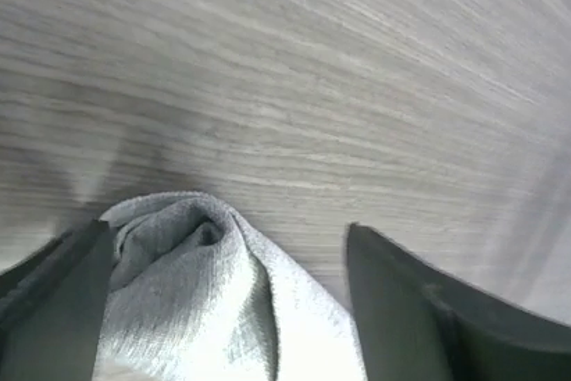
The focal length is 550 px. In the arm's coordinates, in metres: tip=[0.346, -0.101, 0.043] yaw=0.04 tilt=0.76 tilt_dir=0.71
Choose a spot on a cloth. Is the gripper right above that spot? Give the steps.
Cloth: pixel (216, 314)
Going straight down, the gripper lands at: (182, 202)
Offset right in the image ~ -0.003 m
Offset up in the image ~ -0.028 m
Image right, in the arm's axes = (cos(yaw), sin(yaw)) = (cos(0.04), sin(0.04)) = (0.999, 0.040)
Image up, in the arm's axes = (-sin(yaw), cos(yaw)) = (-0.040, 0.999)
Move = offset right * image right + offset up * image up = -0.003 * (0.999, 0.040) + (-0.028) * (-0.040, 0.999) = (-0.002, -0.028) m
Goal = tip + move = (0.346, -0.101) + (-0.002, -0.028) = (0.344, -0.129) m
Length of the move = sqrt((-0.002)**2 + (-0.028)**2) = 0.028 m
Lined up (within 0.02 m)? 0.028 >= 0.02, so no
